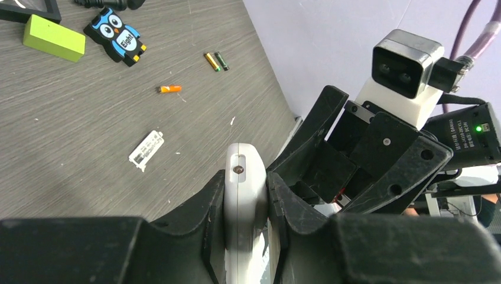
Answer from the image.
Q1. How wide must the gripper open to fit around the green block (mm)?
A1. 33

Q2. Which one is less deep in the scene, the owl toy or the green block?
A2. green block

